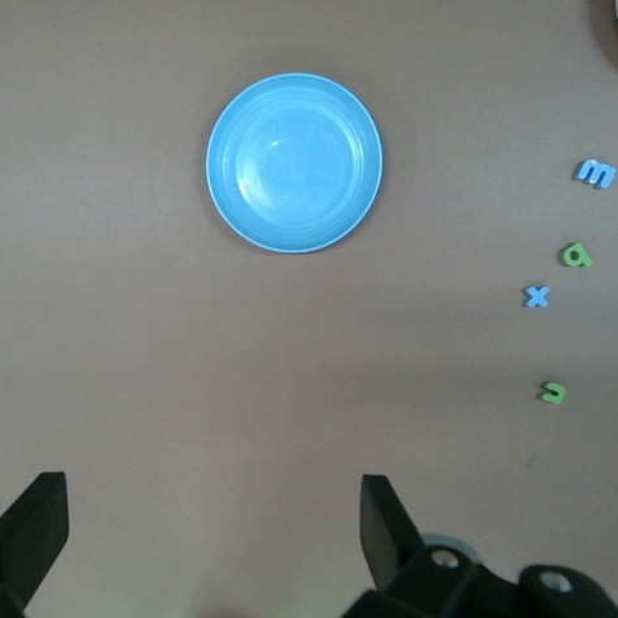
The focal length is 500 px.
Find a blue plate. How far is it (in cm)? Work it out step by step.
Pixel: (294, 153)
Edge pixels: (294, 74), (294, 251)
Apparent size = 251 − 74 = 177 px
Real size ≈ 19.8 cm
Depth = focal length × real size / apparent size = 500 × 19.8 / 177 = 55.9 cm
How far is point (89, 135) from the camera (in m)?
0.601
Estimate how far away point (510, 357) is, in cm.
60.6
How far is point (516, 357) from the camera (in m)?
0.605
